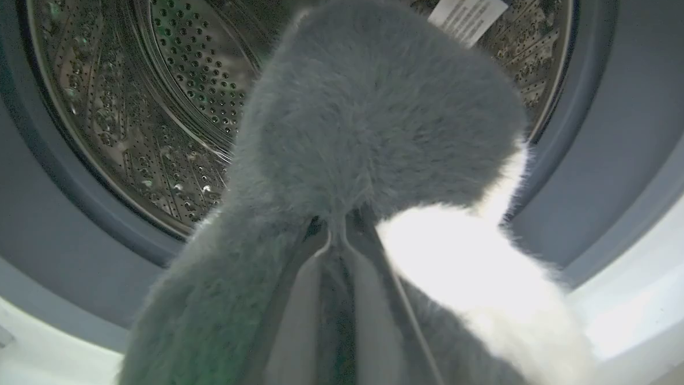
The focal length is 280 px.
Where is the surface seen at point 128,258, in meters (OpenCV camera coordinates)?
(-0.141, 0.044, 0.186)

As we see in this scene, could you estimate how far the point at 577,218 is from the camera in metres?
0.153

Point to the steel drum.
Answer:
(149, 97)

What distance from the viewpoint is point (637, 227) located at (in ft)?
0.415

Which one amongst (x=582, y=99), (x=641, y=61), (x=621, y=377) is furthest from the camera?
(x=621, y=377)

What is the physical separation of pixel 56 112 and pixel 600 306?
35.8 cm

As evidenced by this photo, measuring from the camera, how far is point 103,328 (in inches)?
6.06

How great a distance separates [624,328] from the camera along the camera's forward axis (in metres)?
0.185

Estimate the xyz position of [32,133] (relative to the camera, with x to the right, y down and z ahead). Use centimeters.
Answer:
(-16.7, -3.2, 14.4)

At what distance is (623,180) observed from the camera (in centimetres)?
12.9

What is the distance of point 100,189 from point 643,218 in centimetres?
30.7

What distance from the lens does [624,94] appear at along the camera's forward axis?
0.403 feet

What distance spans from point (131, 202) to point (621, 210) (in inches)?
11.85

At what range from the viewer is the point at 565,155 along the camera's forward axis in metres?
0.162

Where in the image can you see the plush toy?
(375, 108)

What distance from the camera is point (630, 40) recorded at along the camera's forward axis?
11.3cm

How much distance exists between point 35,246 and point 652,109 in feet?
0.955

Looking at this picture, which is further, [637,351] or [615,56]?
[637,351]
